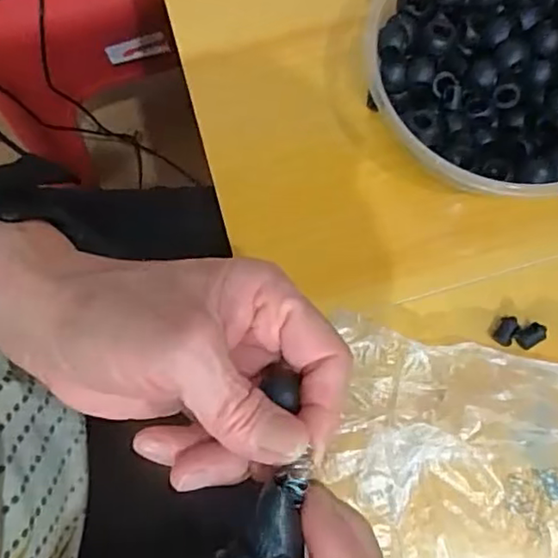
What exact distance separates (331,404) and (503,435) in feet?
0.35

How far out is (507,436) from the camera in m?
0.27

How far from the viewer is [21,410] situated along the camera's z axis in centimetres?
31.4

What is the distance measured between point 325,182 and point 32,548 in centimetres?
23.2

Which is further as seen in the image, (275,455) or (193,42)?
(193,42)

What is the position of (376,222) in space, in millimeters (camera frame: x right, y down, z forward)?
(51, -30, 315)

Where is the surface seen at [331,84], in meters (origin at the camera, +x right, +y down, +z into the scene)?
(0.030, -0.110, 0.339)

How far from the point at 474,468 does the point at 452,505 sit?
0.02 meters

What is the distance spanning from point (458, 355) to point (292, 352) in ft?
0.36

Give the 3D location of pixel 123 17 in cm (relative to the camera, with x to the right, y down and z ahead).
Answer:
(-15.0, -25.4, 58.7)

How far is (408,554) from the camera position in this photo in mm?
281

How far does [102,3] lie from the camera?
0.57m

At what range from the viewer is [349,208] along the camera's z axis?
1.040 ft

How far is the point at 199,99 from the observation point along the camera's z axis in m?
0.34

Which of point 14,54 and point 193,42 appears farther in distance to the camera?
point 14,54

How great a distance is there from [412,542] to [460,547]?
22 mm

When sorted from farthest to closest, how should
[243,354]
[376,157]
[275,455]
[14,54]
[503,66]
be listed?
1. [14,54]
2. [376,157]
3. [503,66]
4. [243,354]
5. [275,455]

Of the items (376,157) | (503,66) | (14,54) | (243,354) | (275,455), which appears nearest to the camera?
(275,455)

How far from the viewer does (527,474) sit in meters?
0.28

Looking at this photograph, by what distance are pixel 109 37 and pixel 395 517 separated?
1.729 ft

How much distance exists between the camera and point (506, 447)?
27.1 cm

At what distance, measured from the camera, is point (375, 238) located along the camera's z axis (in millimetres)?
313
